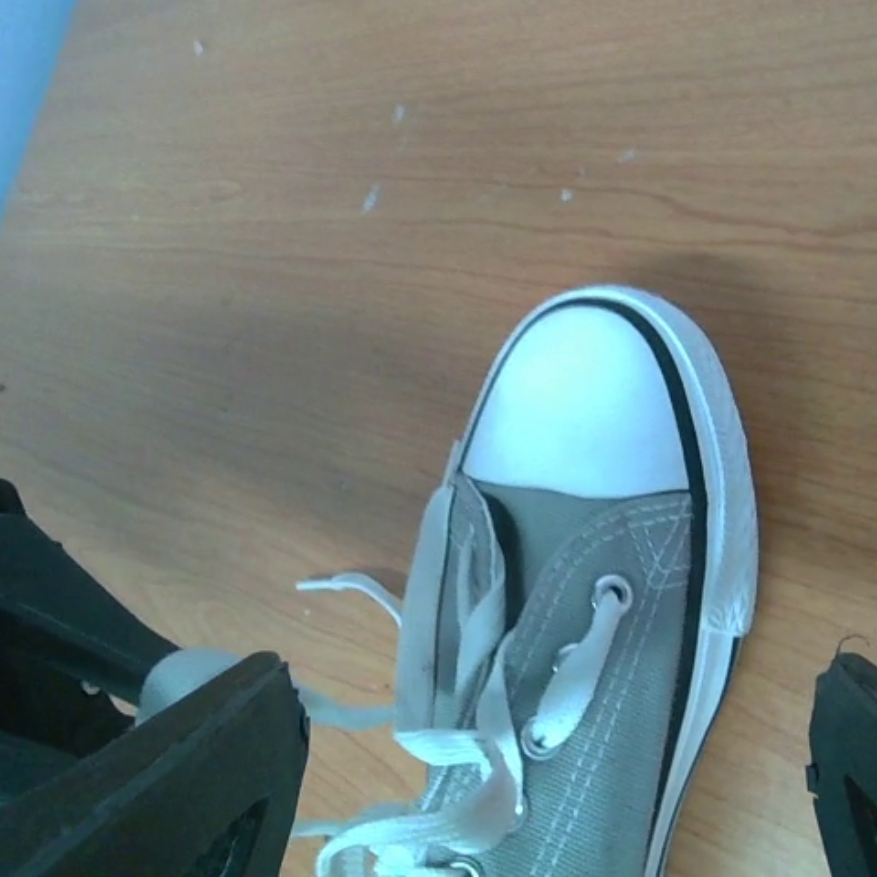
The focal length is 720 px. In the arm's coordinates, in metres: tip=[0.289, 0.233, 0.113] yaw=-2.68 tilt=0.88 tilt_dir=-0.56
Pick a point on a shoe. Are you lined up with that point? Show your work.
Shoe: at (574, 616)
Going straight down, the gripper lands at: (773, 666)
Error right in the image ≈ -0.027 m
Error up in the image ≈ 0.011 m
Image right, in the arm's axes = (cos(yaw), sin(yaw)) = (cos(-2.68), sin(-2.68)) = (-0.895, -0.445)
Image up, in the arm's axes = (-sin(yaw), cos(yaw)) = (0.445, -0.895)
Move = error right * image right + error up * image up = -0.027 * (-0.895, -0.445) + 0.011 * (0.445, -0.895) = (0.029, 0.002) m
Target = tip + move = (0.289, 0.233) + (0.029, 0.002) = (0.318, 0.235) m
Length of the move = sqrt(0.029^2 + 0.002^2) = 0.029 m
Lined up (within 0.02 m)? 0.029 >= 0.02, so no
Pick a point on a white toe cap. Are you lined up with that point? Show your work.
White toe cap: at (574, 421)
Going straight down, the gripper lands at: (773, 666)
Error right in the image ≈ -0.031 m
Error up in the image ≈ 0.058 m
Image right, in the arm's axes = (cos(yaw), sin(yaw)) = (cos(-2.68), sin(-2.68)) = (-0.895, -0.445)
Image up, in the arm's axes = (-sin(yaw), cos(yaw)) = (0.445, -0.895)
Move = error right * image right + error up * image up = -0.031 * (-0.895, -0.445) + 0.058 * (0.445, -0.895) = (0.054, -0.038) m
Target = tip + move = (0.289, 0.233) + (0.054, -0.038) = (0.343, 0.195) m
Length of the move = sqrt(0.054^2 + (-0.038)^2) = 0.066 m
Lined up (within 0.02 m)? 0.066 >= 0.02, so no
